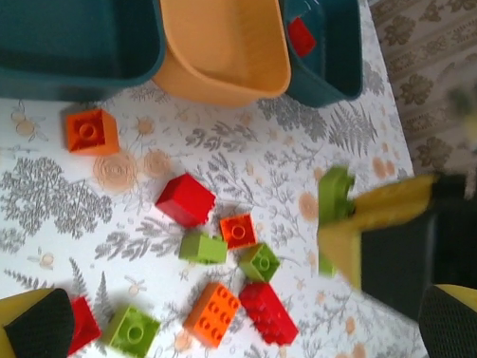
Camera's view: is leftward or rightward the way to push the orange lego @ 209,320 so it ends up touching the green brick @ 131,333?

Leftward.

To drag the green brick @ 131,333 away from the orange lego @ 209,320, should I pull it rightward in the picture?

No.

